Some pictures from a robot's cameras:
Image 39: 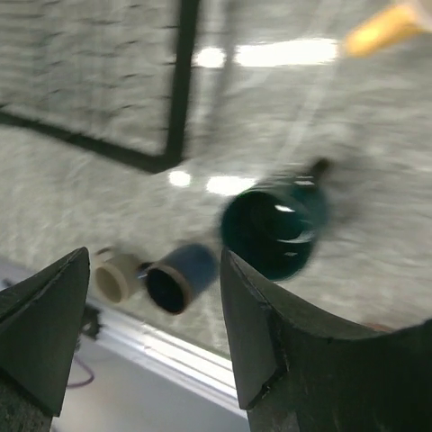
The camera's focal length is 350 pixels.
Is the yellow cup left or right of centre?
Right
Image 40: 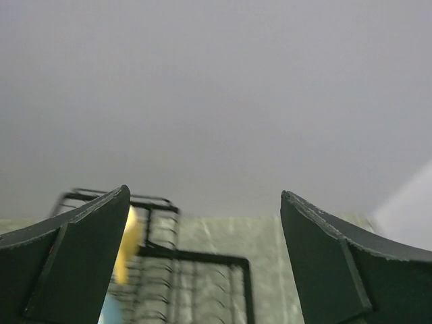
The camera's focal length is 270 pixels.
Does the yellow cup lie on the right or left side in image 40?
Left
